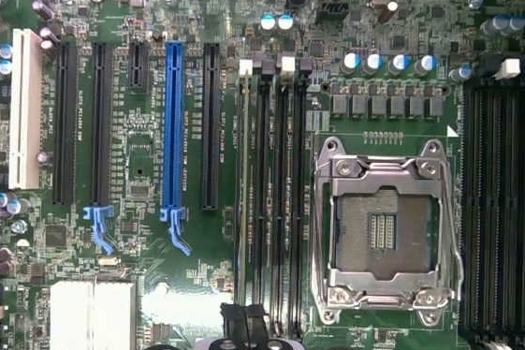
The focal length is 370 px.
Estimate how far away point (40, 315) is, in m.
0.208
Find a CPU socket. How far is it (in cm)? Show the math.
Location: (384, 232)
Edges: (386, 309), (389, 156)
Size in pixels = √((389 - 386)² + (309 - 156)²) = 153 px
Actual size ≈ 8.3 cm
Depth = focal length · actual size / size in pixels = 370 · 8.3 / 153 = 20.1 cm
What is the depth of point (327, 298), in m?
0.201
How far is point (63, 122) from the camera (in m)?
0.203
